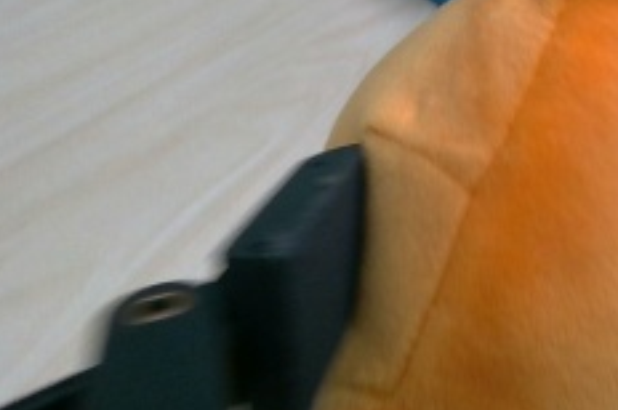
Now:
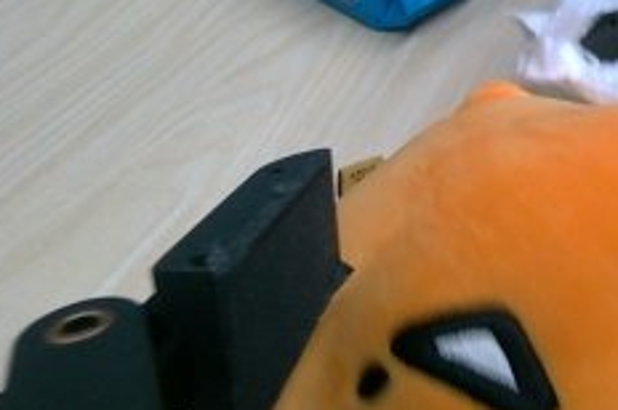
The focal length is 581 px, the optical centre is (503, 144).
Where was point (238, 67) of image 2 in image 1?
[328, 32]
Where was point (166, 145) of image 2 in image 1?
[255, 91]
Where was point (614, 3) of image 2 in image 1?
moved
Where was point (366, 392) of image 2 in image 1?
moved
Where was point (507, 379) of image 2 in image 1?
moved
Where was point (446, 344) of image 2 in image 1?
moved
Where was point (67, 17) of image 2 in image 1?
out of view
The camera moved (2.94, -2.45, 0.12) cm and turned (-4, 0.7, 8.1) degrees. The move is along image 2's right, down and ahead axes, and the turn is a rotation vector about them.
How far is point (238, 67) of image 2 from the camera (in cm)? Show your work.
Match in image 1: (328, 32)
Lens distortion: small
With the camera's turn undone = (328, 32) rotated by (4, -0.7, -8.1) degrees = (300, 16)
Parallax in x = 300 - 238 = 62 px
Pixels from centre = 300 - 503 = -203 px
Depth = (focal length × move right - pixels from centre × move ahead) / parallax = (581 × 2.94 - (-203) × 0.12) / 62 = (1708.14 - (-24.36)) / 62 = 1732.5 / 62 = 27.9 cm
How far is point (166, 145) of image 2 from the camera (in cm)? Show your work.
Match in image 1: (255, 91)
Lens distortion: small
With the camera's turn undone = (255, 91) rotated by (4, -0.7, -8.1) degrees = (237, 86)
Parallax in x = 237 - 166 = 71 px
Pixels from centre = 237 - 503 = -266 px
Depth = (focal length × move right - pixels from centre × move ahead) / parallax = (581 × 2.94 - (-266) × 0.12) / 71 = (1708.14 - (-31.92)) / 71 = 1740.06 / 71 = 24.5 cm
